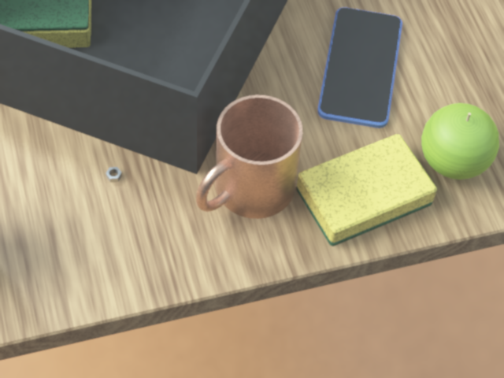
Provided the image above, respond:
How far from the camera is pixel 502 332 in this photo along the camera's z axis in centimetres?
205.7

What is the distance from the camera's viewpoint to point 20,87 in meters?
1.08

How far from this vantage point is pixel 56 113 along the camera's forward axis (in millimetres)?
1091

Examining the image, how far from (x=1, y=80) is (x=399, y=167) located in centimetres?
38.5

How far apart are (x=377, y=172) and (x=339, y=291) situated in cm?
105.3

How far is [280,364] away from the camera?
2.01 m

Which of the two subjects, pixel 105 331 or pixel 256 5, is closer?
pixel 105 331

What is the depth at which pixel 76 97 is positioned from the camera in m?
1.05

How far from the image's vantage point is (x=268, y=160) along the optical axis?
42.86 inches

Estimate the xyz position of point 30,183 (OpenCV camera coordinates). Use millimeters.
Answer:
(-208, -5, 1068)

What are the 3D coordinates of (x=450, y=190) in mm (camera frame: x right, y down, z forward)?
(189, 2, 1083)

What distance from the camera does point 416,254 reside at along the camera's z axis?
3.454 ft

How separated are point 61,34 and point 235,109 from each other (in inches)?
8.82

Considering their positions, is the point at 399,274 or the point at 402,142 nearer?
the point at 402,142

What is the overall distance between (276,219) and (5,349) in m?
0.27

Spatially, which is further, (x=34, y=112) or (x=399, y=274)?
(x=399, y=274)

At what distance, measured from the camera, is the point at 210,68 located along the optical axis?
39.32 inches
